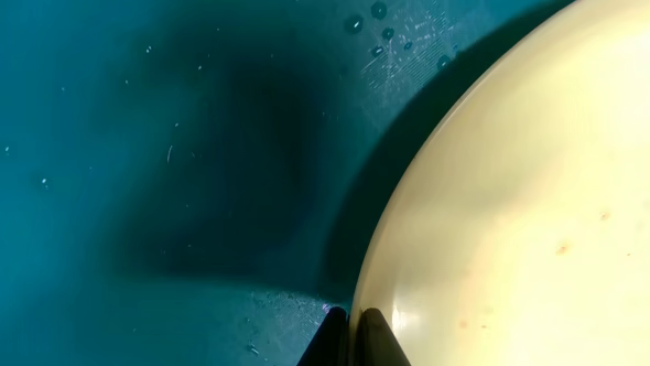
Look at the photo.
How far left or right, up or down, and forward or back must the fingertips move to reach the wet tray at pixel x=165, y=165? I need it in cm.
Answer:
It needs 4.6 centimeters to the left, 4.1 centimeters up and 1.2 centimeters forward.
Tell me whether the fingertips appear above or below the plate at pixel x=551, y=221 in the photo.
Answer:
The fingertips appear below the plate at pixel x=551, y=221 in the photo.
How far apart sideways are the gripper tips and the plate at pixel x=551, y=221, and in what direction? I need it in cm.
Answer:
It comes to 5.9 centimeters to the right.
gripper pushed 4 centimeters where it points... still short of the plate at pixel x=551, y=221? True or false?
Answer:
False.
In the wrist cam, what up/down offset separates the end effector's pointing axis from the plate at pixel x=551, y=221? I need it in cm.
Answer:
Nudge it 2.0 centimeters up.
